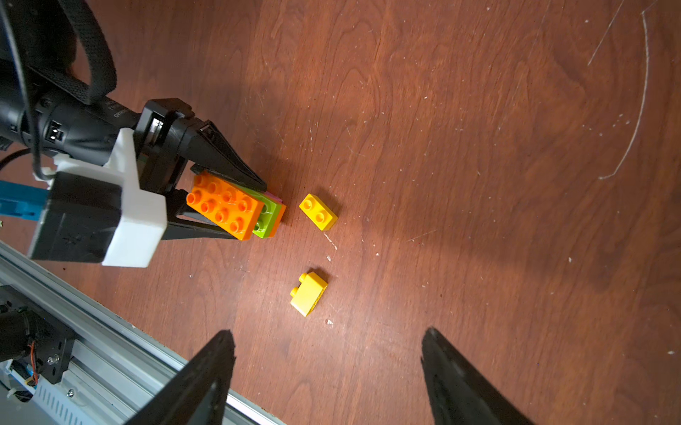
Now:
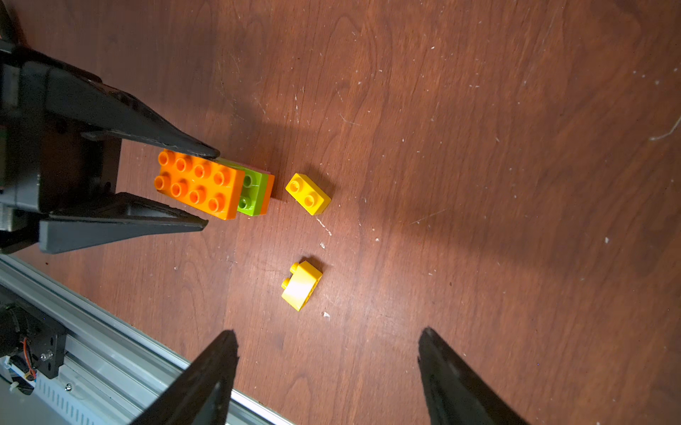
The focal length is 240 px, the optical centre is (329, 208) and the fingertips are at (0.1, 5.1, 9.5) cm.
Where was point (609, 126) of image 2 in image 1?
[566, 167]
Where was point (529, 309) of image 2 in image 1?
[509, 319]
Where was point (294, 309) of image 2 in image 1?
[300, 317]
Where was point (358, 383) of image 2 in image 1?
[357, 388]
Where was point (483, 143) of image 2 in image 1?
[467, 175]
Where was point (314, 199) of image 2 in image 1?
[324, 216]
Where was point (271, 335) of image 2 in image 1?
[277, 341]
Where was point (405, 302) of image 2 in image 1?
[402, 312]
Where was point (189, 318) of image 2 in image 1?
[199, 324]
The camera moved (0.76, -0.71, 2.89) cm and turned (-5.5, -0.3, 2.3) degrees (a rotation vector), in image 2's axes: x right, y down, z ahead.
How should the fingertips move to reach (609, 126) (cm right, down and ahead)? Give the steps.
In image 1: (566, 167)
Lens distortion: small
Corrected for the turn = (566, 167) rotated by (5.5, 0.3, -2.3) degrees = (572, 133)
Parallax in x = 572 − 609 = -37 px
Pixels from centre = 572 − 329 = 243 px
Depth = (focal length × move right − pixels from centre × move ahead) / parallax = (240 × 0.76 − 243 × 2.89) / (-37) = (182.4 − 702.27) / (-37) = -519.87 / (-37) = 14.1 cm
Right of the camera ≈ 16.6 cm
Down from the camera ≈ -4.5 cm
Offset = (right, down, depth) − fingertips = (16.6, -4.5, 14.1) − (0.1, 5.1, 9.5) = (16.5, -9.6, 4.6) cm
Between the fingers? no
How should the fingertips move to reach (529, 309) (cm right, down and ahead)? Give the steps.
In image 1: (509, 319)
Lens distortion: small, but non-square pixels can throw off triangulation
Estimated depth ≈ 15.6 cm
Right of the camera ≈ 13.1 cm
Down from the camera ≈ 6.2 cm
Offset = (right, down, depth) − fingertips = (13.1, 6.2, 15.6) − (0.1, 5.1, 9.5) = (13.0, 1.1, 6.1) cm
Between the fingers? no
